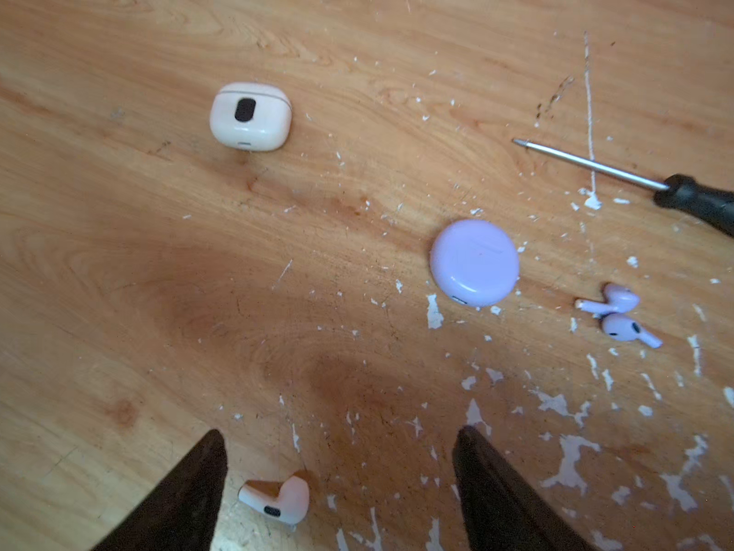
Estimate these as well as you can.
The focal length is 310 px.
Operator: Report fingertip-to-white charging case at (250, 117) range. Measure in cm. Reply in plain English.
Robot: Approximately 18.8cm.
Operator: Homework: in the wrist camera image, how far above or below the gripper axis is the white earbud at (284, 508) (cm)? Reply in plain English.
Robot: Move 7.5cm down.
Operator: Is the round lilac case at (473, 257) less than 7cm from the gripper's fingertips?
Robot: nope
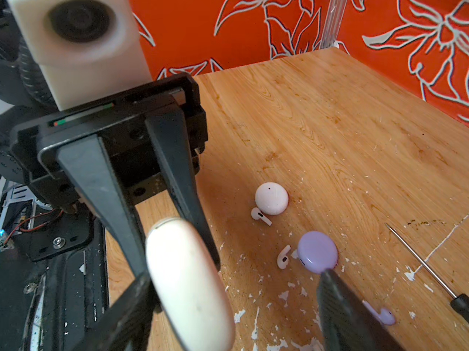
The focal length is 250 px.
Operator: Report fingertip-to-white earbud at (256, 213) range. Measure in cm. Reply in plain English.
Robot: Approximately 27.2cm.
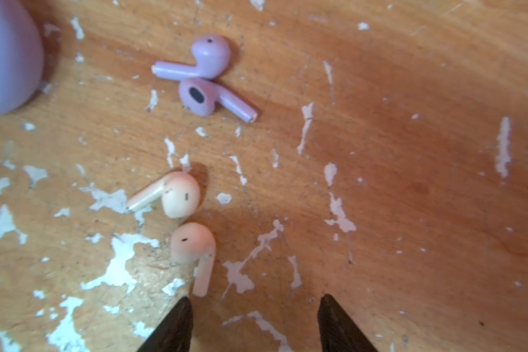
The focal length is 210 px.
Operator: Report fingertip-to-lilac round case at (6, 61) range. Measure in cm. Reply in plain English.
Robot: Approximately 12.7cm.
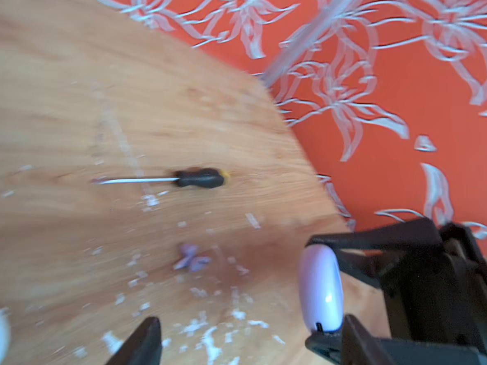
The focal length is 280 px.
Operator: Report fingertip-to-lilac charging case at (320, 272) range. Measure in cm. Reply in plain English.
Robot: Approximately 7.2cm.
